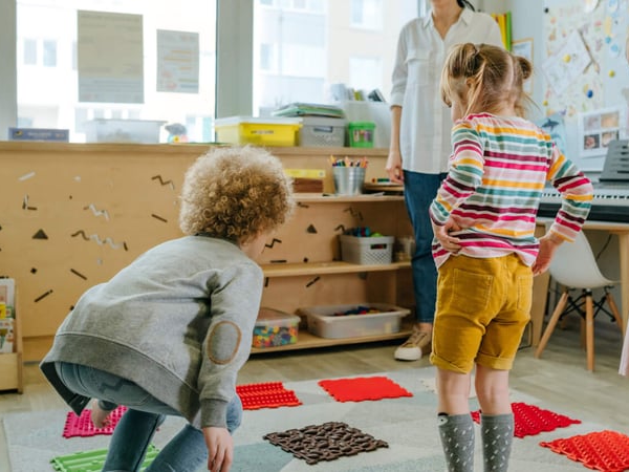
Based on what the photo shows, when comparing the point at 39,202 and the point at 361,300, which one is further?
the point at 361,300

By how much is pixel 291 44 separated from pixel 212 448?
2.96 meters

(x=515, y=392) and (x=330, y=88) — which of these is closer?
(x=515, y=392)

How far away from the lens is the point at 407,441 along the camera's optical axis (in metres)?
2.24

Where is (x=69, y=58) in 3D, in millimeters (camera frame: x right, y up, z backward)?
(-1003, 731, -3608)

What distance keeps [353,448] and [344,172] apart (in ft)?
5.25

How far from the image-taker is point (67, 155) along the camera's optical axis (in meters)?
3.27

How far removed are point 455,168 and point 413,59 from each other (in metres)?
1.74

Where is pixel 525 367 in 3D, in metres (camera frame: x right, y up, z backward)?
(0.78, -0.48, -3.11)

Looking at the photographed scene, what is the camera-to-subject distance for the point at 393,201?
389 cm

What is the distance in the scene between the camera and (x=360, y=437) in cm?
224

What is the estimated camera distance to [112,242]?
335cm

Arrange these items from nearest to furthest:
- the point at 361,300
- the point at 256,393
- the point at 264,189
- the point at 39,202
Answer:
the point at 264,189
the point at 256,393
the point at 39,202
the point at 361,300

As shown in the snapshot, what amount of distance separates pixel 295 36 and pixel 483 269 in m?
2.64

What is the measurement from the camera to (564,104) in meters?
4.02

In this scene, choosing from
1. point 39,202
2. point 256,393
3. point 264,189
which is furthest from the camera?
point 39,202

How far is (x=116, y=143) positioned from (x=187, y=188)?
187 cm

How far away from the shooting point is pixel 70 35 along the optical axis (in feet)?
11.8

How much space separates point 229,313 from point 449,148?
1.95 meters

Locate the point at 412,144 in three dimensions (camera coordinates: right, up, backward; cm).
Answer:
(37, 34, -320)

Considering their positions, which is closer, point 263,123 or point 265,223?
point 265,223

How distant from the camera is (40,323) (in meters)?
3.25

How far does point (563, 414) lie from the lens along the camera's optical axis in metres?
2.47
